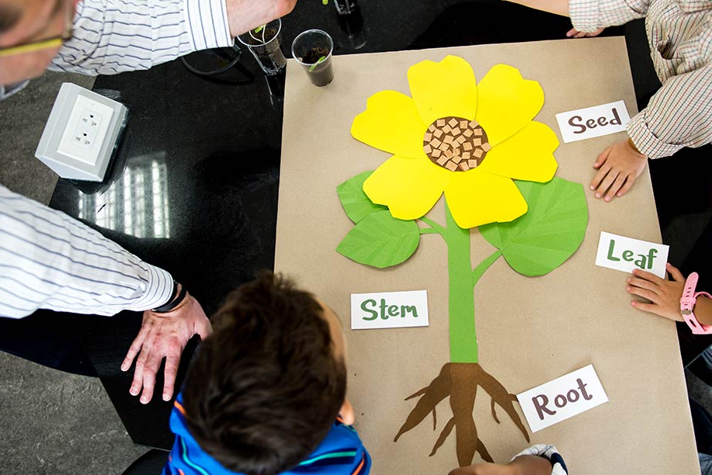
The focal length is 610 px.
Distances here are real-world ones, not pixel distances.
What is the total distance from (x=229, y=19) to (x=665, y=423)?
3.71 ft

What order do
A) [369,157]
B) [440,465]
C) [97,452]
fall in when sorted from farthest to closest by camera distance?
[97,452] > [369,157] > [440,465]

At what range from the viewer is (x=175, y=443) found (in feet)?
3.40

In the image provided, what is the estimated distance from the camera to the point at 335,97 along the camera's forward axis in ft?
4.32

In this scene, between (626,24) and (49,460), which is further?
(49,460)

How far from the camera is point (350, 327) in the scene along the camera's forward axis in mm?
1138

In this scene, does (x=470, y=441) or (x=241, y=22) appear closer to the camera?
(x=470, y=441)

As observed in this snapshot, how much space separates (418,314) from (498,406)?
8.3 inches

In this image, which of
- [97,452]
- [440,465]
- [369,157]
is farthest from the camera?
[97,452]

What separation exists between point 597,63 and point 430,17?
389mm

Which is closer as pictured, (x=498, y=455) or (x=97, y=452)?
(x=498, y=455)

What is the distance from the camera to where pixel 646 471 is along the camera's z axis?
1011 mm

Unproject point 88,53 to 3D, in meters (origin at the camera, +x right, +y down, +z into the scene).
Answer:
(-0.55, -0.37, 1.24)

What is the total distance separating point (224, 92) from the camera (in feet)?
4.55

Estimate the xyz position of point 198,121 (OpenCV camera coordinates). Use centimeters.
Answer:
(-36, -26, 137)

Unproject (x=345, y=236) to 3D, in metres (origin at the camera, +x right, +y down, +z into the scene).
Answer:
(-0.02, 0.00, 1.19)

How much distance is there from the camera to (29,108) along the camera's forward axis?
2.49 meters

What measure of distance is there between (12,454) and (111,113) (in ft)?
4.46

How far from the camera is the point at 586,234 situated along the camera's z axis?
116cm

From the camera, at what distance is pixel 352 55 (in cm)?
135

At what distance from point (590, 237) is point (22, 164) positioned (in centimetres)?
219

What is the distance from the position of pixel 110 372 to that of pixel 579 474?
2.89ft

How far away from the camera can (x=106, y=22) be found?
124cm
